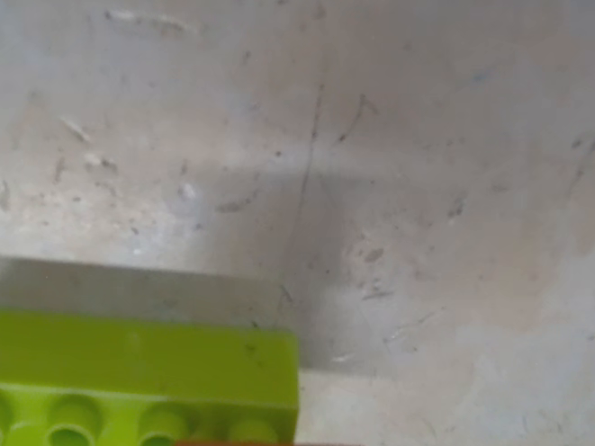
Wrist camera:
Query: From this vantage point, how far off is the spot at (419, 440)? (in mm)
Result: Roughly 144 mm.
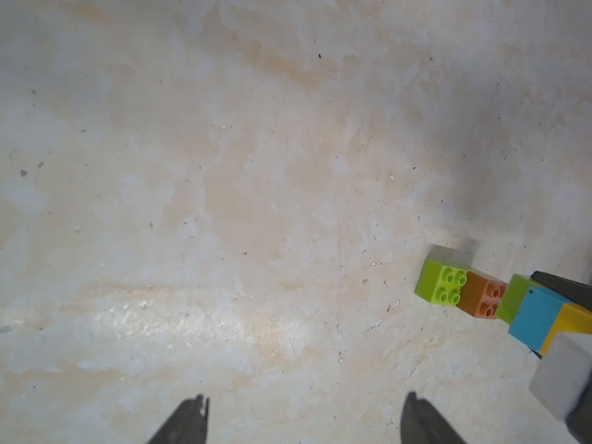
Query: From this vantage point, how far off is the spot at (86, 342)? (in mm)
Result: Roughly 188 mm.
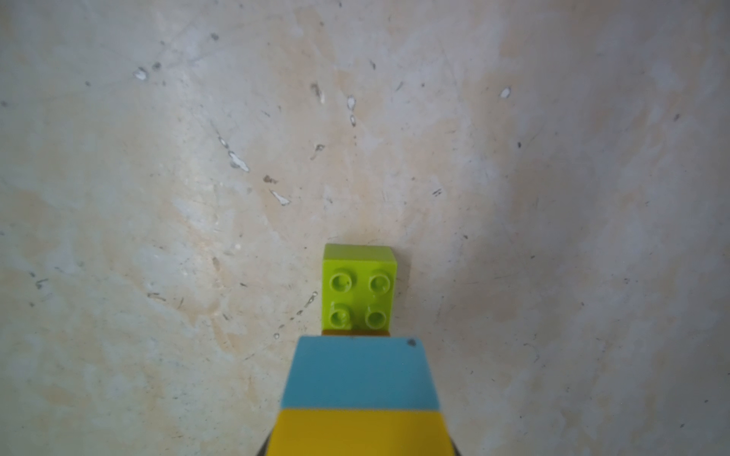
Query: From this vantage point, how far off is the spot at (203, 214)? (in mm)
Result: Roughly 116 mm.
